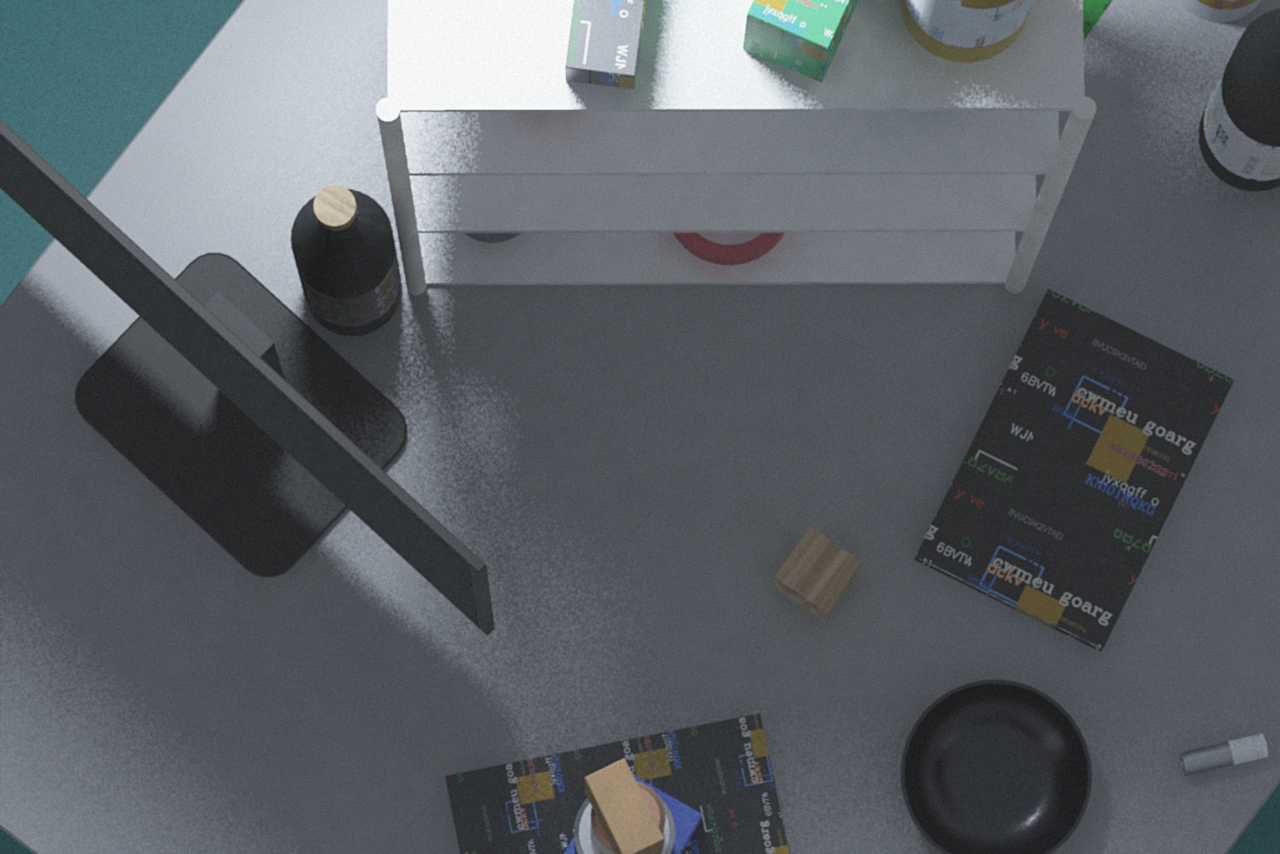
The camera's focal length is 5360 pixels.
1. So how far is the block at (816, 573) from pixel (628, 625)?
15 centimeters
2. How far away does the monitor at (234, 409) sit from the point where this was shot?
411 centimeters
3. I want to know how far the block at (816, 573) is from the camera.
405 centimeters
